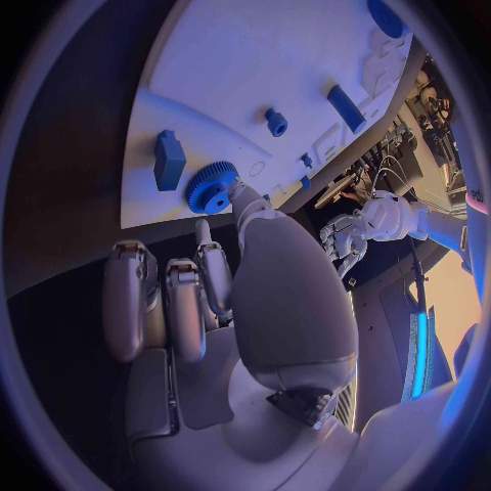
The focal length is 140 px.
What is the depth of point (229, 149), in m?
0.115
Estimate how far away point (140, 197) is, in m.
0.096
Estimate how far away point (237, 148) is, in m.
0.119
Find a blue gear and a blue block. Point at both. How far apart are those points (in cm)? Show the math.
Blue gear: at (207, 191), depth ≈ 12.8 cm
Blue block: at (169, 153), depth ≈ 6.3 cm
Offset across the image ≈ 0.6 cm
Depth offset = 12.8 - 6.3 = 6.5 cm
Distance = √(offset across the image² + depth offset²) = √(0.6² + 6.5²) = 6.5 cm
